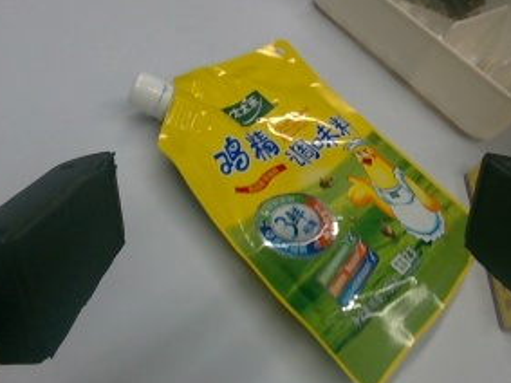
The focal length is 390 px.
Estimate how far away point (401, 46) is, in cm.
32.3
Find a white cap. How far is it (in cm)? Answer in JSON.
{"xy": [150, 91], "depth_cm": 20.9}
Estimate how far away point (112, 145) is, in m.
0.21
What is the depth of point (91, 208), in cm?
8.0
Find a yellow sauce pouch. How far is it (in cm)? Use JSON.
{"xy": [342, 224], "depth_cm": 20.3}
